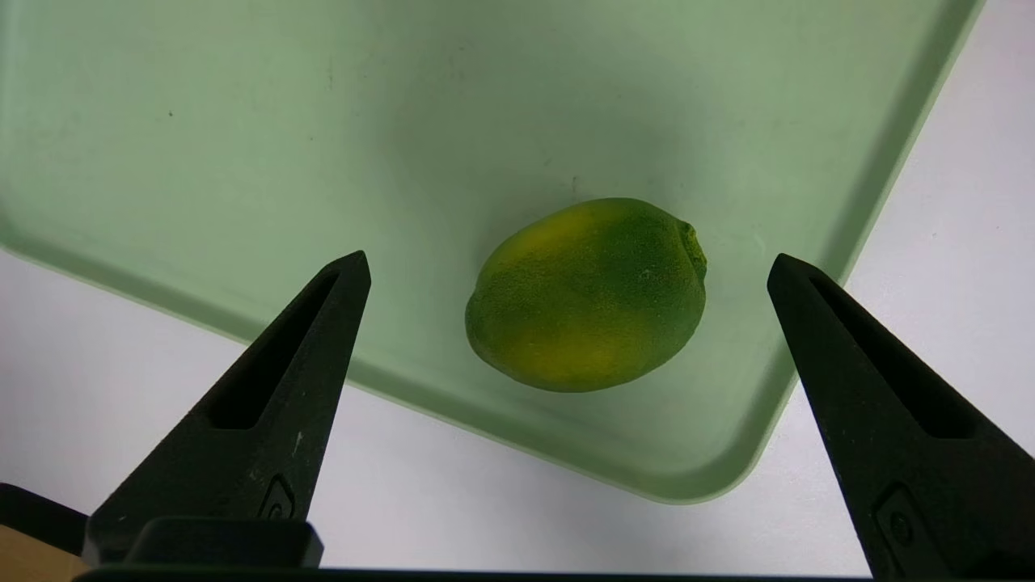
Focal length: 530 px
Q: In the real world, how wide is the green fruit, in m? Leave out the unit.
A: 0.061
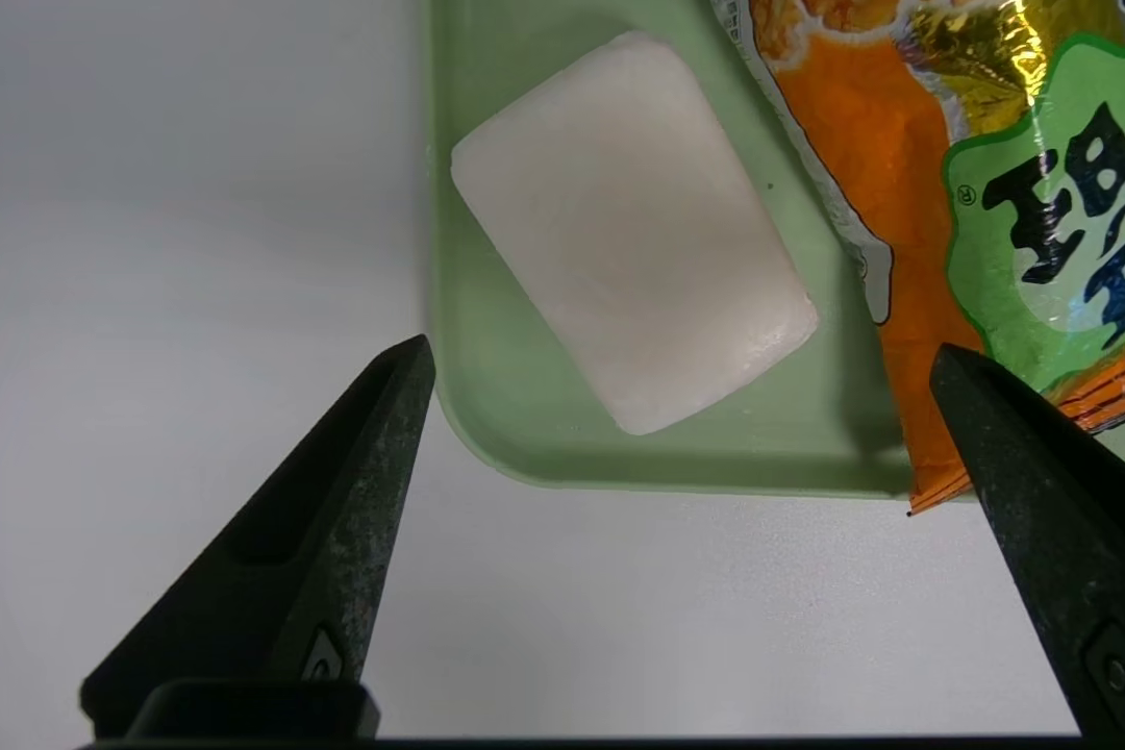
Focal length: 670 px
Q: In the real world, how wide is the white soap-like block, in m? Leave out the unit.
A: 0.059
